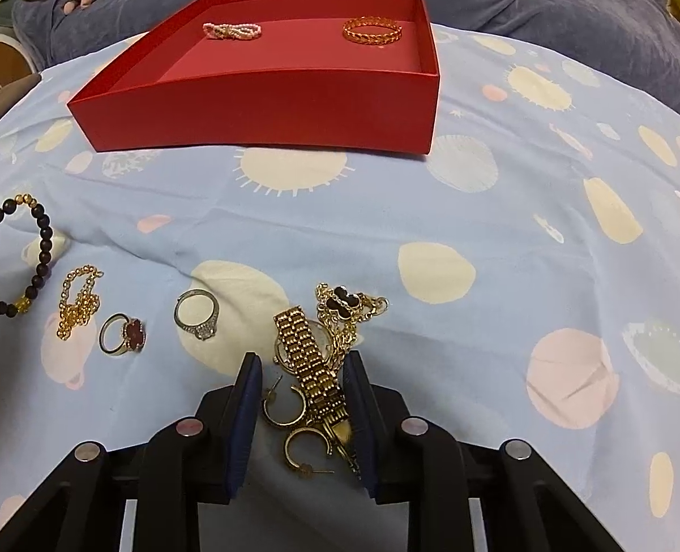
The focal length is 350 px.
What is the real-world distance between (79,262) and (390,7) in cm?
36.3

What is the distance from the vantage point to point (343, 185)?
17.6 centimetres

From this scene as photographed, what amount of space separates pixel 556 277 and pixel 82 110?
0.992 ft

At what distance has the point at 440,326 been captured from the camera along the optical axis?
5.37 inches

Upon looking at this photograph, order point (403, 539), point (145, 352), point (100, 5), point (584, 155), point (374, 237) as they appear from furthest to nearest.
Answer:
point (100, 5)
point (584, 155)
point (374, 237)
point (145, 352)
point (403, 539)

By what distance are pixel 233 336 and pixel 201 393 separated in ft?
0.089

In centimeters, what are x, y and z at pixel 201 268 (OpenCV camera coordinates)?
(-6.1, -0.3, 14.7)

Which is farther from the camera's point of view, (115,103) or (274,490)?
(115,103)

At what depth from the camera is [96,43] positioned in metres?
0.678

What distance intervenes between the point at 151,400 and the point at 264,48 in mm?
305

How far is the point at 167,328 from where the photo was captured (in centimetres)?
13.6

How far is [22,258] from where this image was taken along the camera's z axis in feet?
0.518

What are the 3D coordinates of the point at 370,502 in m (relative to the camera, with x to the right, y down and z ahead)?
(0.013, 0.078, 0.102)

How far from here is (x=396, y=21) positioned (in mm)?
294

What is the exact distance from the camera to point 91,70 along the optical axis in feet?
0.960

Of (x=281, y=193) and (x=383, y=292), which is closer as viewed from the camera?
(x=383, y=292)

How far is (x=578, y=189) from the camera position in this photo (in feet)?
0.562

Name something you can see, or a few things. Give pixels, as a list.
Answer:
- silver stone ring [197,314]
- gold link watch band [309,356]
- black clover-charm chain [345,301]
- fine gold chain [77,301]
- red-stone gold ring [122,334]
